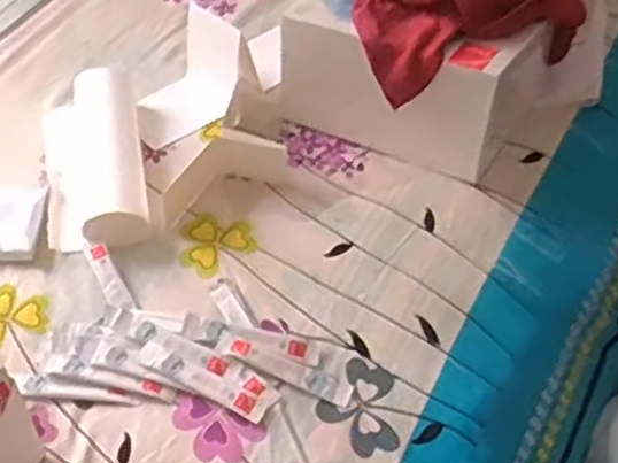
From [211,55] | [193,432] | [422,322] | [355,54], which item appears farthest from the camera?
[211,55]

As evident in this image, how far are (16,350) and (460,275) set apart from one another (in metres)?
0.331

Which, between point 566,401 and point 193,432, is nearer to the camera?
point 193,432

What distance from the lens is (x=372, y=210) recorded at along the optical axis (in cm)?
67.4

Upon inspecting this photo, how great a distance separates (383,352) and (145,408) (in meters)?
0.171

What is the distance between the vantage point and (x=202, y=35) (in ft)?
2.501

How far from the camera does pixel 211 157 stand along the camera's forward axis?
708mm

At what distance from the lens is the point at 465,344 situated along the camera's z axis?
1.962ft

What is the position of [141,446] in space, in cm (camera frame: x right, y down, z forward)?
(-10.9, 14.0, 52.8)

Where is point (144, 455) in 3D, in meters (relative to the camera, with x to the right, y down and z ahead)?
(-0.107, 0.145, 0.524)

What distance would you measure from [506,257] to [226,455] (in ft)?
0.871

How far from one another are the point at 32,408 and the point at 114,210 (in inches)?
7.08

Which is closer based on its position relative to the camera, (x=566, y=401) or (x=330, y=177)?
(x=566, y=401)

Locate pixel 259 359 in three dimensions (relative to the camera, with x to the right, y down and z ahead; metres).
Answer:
(-0.034, 0.088, 0.566)

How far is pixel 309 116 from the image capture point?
763mm

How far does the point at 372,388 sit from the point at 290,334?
0.072 meters

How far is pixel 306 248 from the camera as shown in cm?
65.1

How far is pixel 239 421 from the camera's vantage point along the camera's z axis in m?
0.542

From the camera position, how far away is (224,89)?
0.751 meters

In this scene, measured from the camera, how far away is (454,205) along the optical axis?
2.237 ft

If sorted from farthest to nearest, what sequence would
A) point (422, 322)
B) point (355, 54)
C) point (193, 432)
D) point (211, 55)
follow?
1. point (211, 55)
2. point (355, 54)
3. point (422, 322)
4. point (193, 432)

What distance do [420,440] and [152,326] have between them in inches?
7.85

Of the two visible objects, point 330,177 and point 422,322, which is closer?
point 422,322
